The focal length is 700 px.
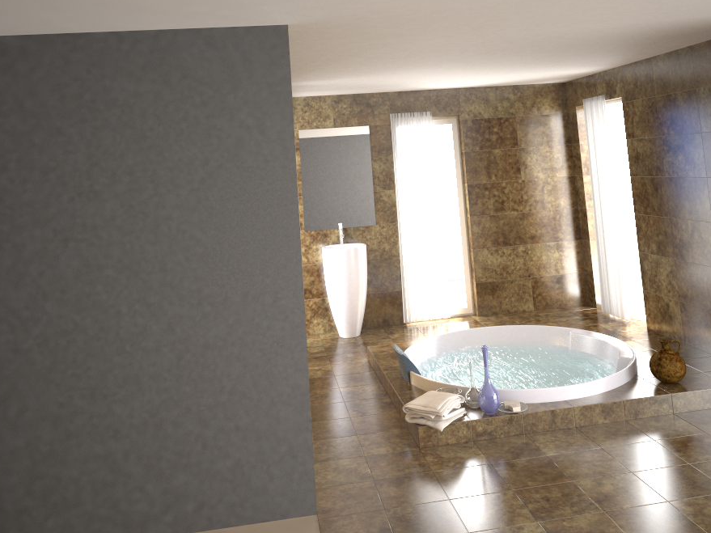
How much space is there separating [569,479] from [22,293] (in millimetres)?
2960

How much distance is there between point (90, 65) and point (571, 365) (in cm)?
416

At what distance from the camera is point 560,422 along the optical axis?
15.5ft

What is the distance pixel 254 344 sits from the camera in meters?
3.77

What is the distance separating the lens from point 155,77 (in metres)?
3.52

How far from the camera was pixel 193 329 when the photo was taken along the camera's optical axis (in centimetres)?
372

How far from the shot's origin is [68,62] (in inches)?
136

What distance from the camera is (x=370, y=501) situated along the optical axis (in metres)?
4.01

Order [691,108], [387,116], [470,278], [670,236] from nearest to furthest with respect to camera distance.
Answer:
[691,108], [670,236], [387,116], [470,278]

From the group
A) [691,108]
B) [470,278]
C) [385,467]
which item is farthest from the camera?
[470,278]

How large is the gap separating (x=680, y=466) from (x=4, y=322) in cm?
357

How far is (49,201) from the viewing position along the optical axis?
139 inches

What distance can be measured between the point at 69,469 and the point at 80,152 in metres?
1.52

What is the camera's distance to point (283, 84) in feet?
11.9

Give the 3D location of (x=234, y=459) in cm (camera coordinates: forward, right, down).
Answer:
(383, -60, 92)

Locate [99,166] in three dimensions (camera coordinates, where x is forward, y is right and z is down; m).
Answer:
(3.55, -1.30, -0.50)

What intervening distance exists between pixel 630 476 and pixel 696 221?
2.67m

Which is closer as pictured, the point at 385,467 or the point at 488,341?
the point at 385,467

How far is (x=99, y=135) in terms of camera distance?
11.6ft

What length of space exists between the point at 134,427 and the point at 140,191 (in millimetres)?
1145

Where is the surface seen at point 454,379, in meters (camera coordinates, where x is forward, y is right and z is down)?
(5.59, 0.74, 0.81)

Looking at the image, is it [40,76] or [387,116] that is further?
[387,116]

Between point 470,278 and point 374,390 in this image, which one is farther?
point 470,278
